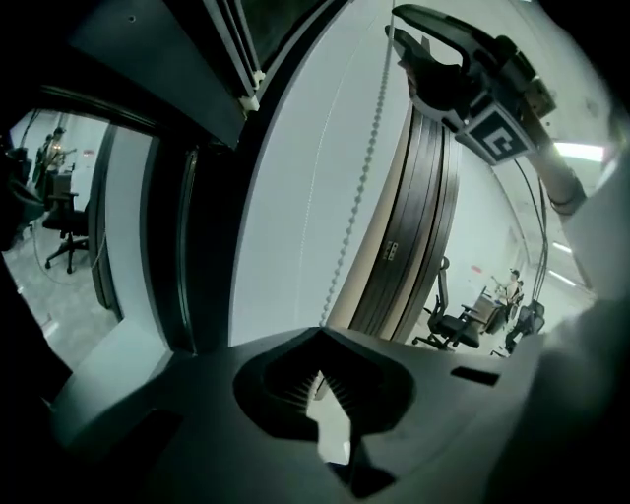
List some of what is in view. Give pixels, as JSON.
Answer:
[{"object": "bead chain", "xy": [365, 178]}]

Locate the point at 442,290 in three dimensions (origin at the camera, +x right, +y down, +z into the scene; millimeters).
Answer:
(1449, 431, 1365)

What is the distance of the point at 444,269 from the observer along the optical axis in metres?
1.408

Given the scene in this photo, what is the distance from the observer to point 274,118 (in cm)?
19.7

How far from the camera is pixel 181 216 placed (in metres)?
0.223

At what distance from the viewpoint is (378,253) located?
0.407m

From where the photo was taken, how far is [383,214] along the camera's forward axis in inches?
14.27

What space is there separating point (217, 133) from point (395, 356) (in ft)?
0.927

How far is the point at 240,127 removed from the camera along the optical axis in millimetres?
183

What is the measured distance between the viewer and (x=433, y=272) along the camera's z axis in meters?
0.598

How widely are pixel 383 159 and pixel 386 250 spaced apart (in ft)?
0.815

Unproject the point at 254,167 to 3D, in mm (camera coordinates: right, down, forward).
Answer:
(-104, -145, 221)

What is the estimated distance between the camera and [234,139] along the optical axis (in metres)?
0.188
